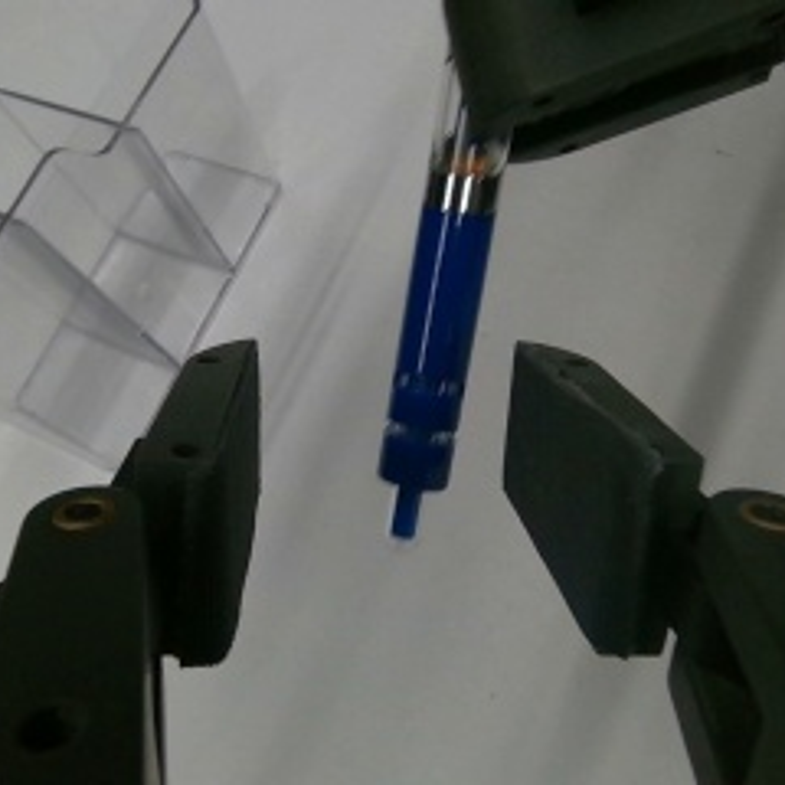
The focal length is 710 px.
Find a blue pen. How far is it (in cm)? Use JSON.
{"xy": [439, 302], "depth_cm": 10.7}
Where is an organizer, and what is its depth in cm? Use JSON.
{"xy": [11, 250], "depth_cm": 16.7}
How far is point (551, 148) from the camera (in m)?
0.110
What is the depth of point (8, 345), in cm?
17.7
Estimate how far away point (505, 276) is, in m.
0.244
